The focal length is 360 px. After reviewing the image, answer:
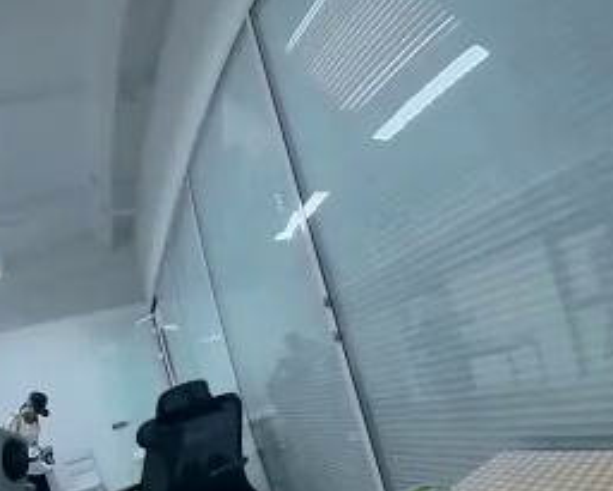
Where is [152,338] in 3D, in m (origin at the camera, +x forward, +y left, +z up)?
(4.379, 1.972, -1.078)

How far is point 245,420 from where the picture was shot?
1.838 meters

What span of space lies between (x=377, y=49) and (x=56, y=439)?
456.3cm

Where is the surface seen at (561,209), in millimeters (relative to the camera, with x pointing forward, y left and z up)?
(503, -390, 80)

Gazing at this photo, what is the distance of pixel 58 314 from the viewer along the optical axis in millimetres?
3968

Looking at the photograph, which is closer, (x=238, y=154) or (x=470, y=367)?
(x=470, y=367)

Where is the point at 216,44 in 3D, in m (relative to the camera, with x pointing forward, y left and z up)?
(1.750, 0.431, 0.968)

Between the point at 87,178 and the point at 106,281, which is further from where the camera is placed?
the point at 106,281

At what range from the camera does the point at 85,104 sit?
287.0 cm

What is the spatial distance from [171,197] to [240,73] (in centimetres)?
132.4

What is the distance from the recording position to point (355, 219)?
94.9 cm

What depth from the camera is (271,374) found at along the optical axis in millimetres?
1472

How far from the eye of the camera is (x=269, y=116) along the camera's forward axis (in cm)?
134.2

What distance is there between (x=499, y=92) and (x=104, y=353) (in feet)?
15.182

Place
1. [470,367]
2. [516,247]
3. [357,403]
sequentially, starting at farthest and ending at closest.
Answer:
1. [357,403]
2. [470,367]
3. [516,247]

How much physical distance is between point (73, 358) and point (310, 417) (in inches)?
150.90

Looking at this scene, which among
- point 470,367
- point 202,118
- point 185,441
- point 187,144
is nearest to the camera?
point 470,367

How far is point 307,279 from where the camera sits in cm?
115.3

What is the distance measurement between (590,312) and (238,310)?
1524 mm

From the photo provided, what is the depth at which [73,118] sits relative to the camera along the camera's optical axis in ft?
9.629

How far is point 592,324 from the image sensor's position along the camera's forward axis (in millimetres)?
442

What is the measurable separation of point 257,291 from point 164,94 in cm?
193.3

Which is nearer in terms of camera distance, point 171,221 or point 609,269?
point 609,269
